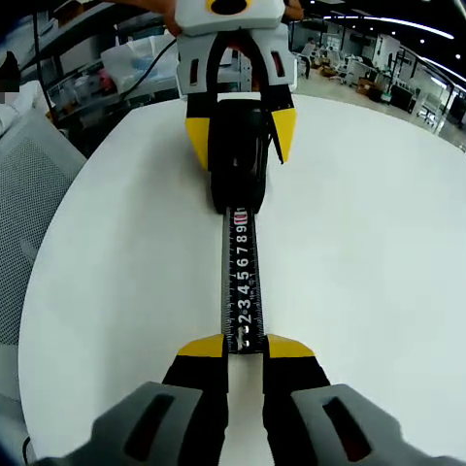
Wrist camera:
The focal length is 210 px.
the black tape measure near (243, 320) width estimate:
23 mm
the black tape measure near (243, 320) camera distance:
120 mm
